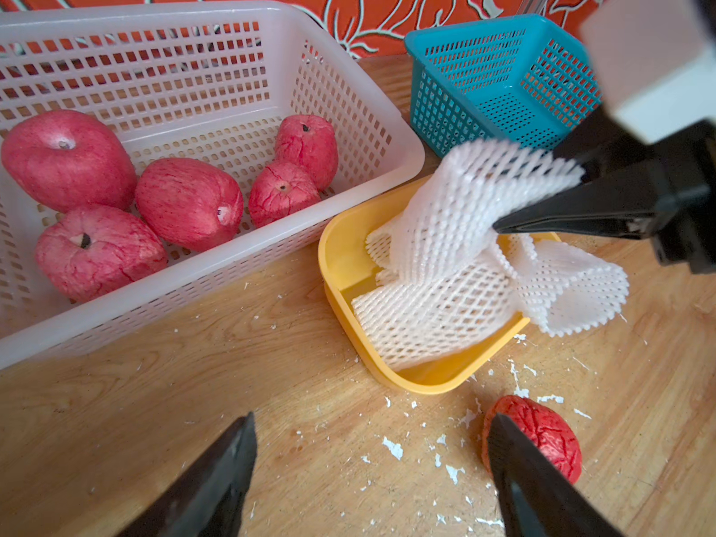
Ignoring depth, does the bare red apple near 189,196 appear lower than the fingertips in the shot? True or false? false
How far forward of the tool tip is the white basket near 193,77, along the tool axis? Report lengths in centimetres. 30.6 centimetres
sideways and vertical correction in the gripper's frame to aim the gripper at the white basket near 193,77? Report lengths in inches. 7.5 inches left and 4.2 inches up
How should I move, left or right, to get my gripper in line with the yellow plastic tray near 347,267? left
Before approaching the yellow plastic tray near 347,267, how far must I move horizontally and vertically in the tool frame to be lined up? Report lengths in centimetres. 2.4 centimetres left and 5.5 centimetres down
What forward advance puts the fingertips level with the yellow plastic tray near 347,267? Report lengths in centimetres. 20.4 centimetres
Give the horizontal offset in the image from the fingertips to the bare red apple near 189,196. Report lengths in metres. 0.141 metres left
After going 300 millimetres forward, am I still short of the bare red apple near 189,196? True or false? false
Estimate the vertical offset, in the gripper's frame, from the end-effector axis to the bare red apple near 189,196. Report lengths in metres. 0.024 metres up
